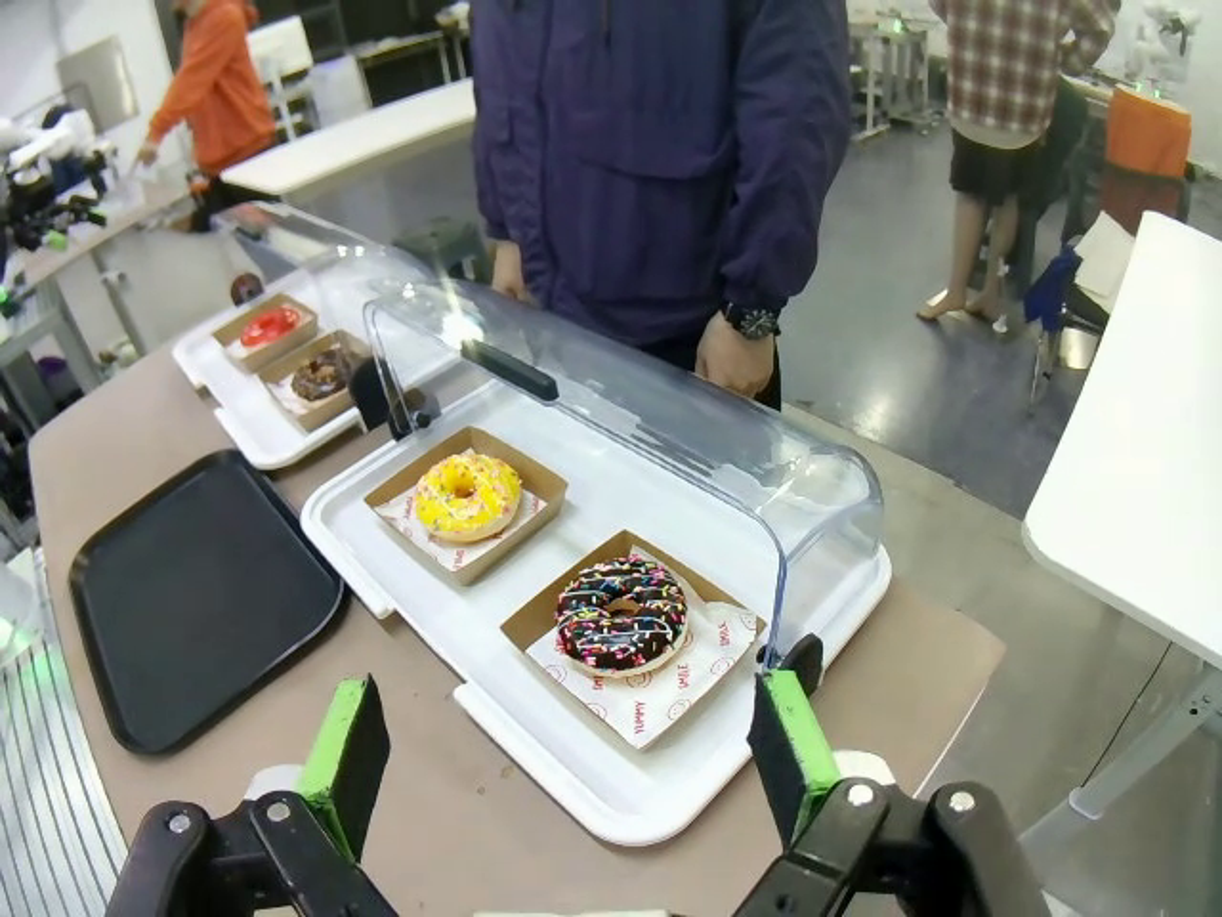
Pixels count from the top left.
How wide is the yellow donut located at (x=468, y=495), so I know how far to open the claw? 94 mm
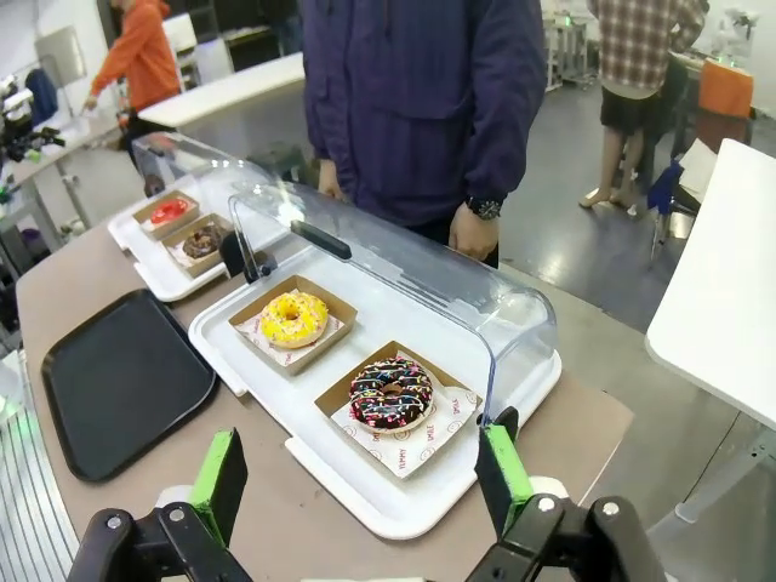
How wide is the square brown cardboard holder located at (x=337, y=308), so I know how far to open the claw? 134 mm
